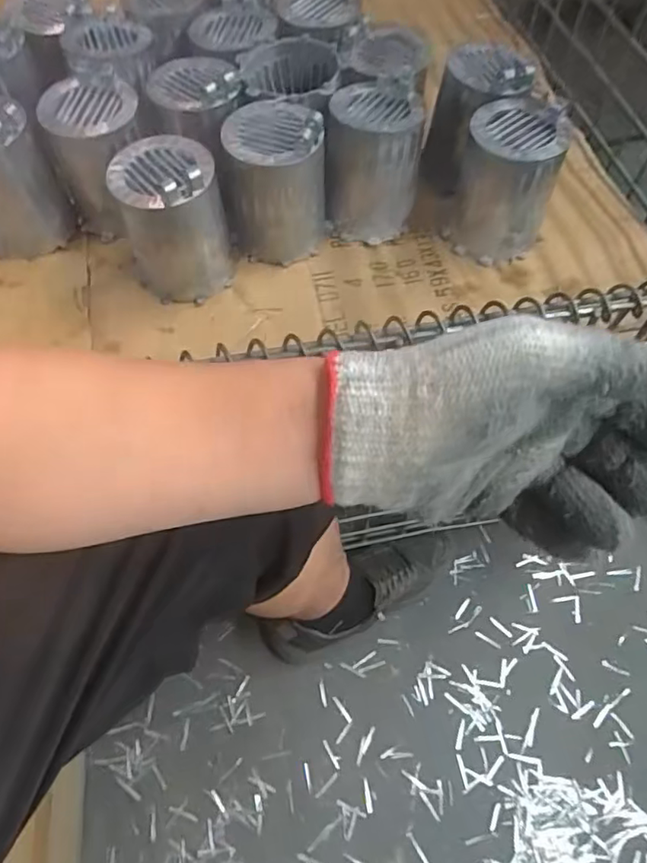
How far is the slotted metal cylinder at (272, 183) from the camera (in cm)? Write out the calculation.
Endpoints: (272, 100), (272, 265)
Real size ≈ 15.2 cm
Apparent size = 265 − 100 = 165 px
Focal length ≈ 580 px
Distance from the camera = focal length × real size ÷ apparent size = 580 × 15.2 ÷ 165 = 53.4 cm
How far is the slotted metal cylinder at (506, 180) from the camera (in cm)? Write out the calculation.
Endpoints: (531, 96), (478, 262)
Real size ≈ 16.1 cm
Apparent size = √((531 − 478)² + (262 − 96)²) = 174 px
Distance from the camera = focal length × real size ÷ apparent size = 580 × 16.1 ÷ 174 = 53.7 cm
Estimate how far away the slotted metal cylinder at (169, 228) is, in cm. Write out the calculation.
Endpoints: (147, 137), (205, 299)
Real size ≈ 15.4 cm
Apparent size = √((205 − 147)² + (299 − 137)²) = 172 px
Distance from the camera = focal length × real size ÷ apparent size = 580 × 15.4 ÷ 172 = 51.9 cm
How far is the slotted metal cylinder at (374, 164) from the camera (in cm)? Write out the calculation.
Endpoints: (379, 83), (362, 243)
Real size ≈ 15.5 cm
Apparent size = √((379 − 362)² + (243 − 83)²) = 161 px
Distance from the camera = focal length × real size ÷ apparent size = 580 × 15.5 ÷ 161 = 55.8 cm
